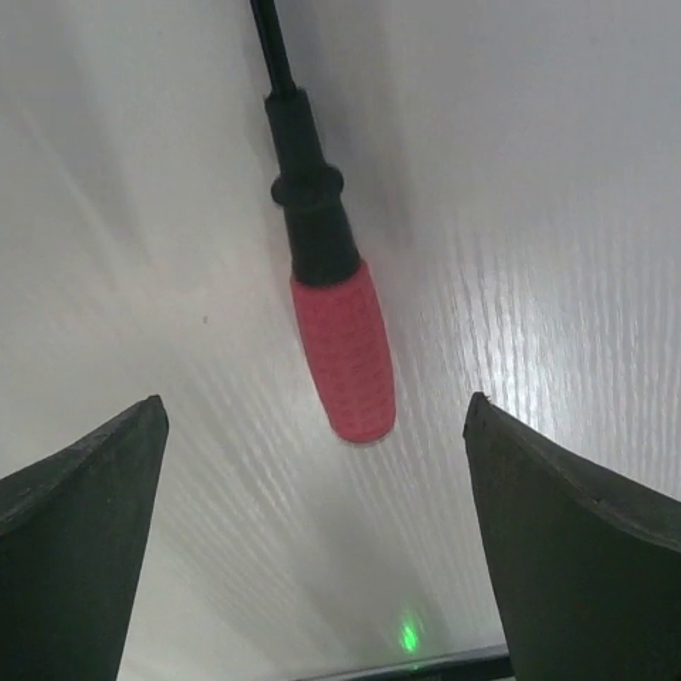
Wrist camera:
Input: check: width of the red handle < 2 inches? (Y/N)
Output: Y
